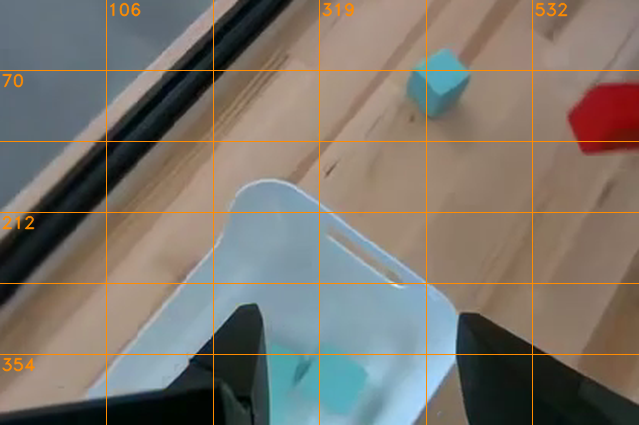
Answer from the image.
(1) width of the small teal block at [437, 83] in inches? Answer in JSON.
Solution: {"value_in": 1.7}
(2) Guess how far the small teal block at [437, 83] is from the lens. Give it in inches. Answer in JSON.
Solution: {"value_in": 13.3}
